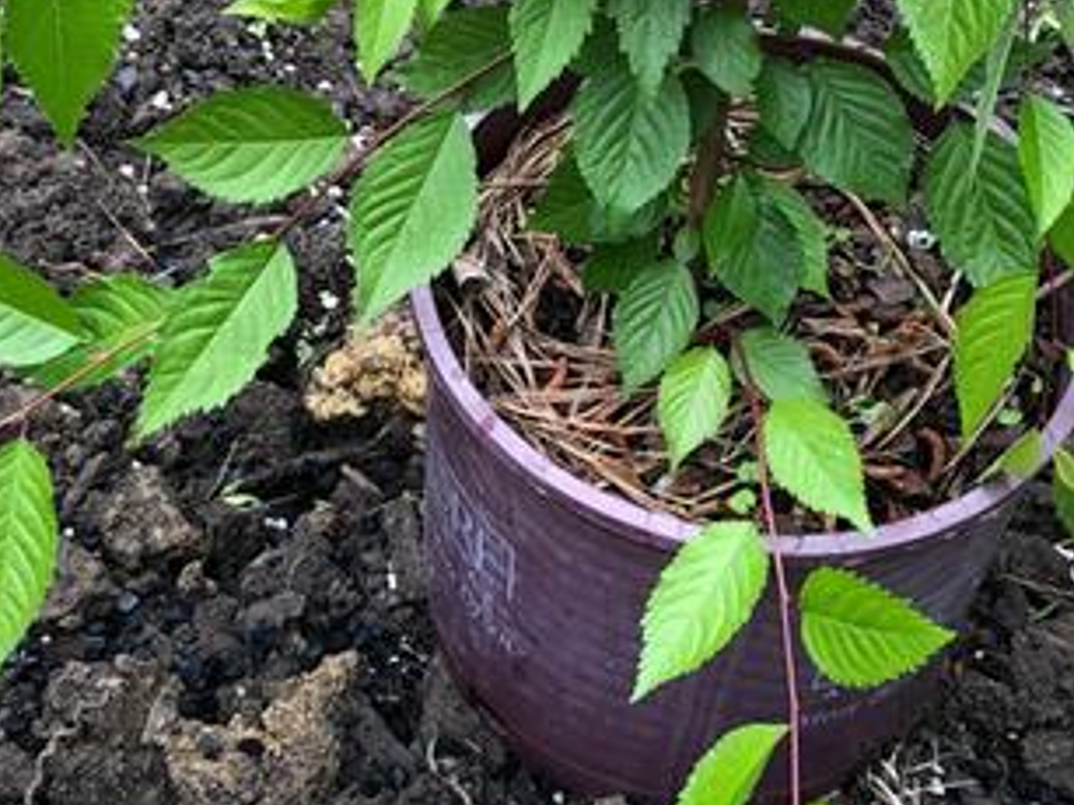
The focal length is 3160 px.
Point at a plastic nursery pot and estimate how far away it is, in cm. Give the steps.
Location: (603, 568)
Edge pixels: (428, 554), (946, 659)
Apparent size = √((946 − 428)² + (659 − 554)²) = 529 px
Physical size ≈ 23.0 cm
Depth = focal length × physical size ÷ apparent size = 3160 × 23.0 ÷ 529 = 137.4 cm
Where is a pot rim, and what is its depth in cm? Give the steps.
Location: (690, 523)
Edge pixels: (446, 397), (1026, 488)
Apparent size = √((1026 − 446)² + (488 − 397)²) = 587 px
Physical size ≈ 24.1 cm
Depth = focal length × physical size ÷ apparent size = 3160 × 24.1 ÷ 587 = 129.7 cm
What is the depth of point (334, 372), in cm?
161.1
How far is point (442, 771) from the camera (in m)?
1.491
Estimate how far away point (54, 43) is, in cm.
99.6
